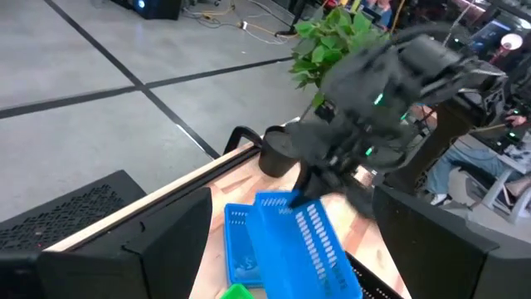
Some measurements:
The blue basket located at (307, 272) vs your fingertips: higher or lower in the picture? lower
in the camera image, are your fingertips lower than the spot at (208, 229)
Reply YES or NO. NO
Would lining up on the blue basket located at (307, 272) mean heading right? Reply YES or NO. YES
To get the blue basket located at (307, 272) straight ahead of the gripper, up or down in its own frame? down
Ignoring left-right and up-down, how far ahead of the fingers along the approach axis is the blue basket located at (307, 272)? 211 millimetres
